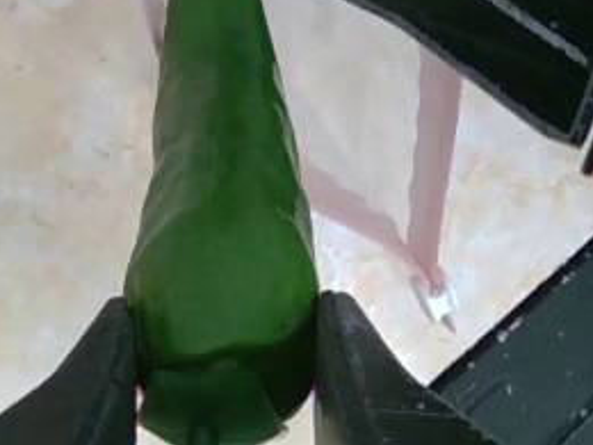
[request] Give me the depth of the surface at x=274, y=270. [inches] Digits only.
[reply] 6.0
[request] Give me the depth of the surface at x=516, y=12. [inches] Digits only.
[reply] 8.5
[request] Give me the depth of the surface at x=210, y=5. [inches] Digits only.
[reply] 8.2
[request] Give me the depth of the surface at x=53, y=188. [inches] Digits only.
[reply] 16.1
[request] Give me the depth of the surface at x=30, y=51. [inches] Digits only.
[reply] 16.1
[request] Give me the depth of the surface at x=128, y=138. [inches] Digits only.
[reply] 16.7
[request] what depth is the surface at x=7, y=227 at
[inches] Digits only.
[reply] 15.9
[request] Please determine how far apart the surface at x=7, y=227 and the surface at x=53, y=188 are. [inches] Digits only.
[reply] 1.0
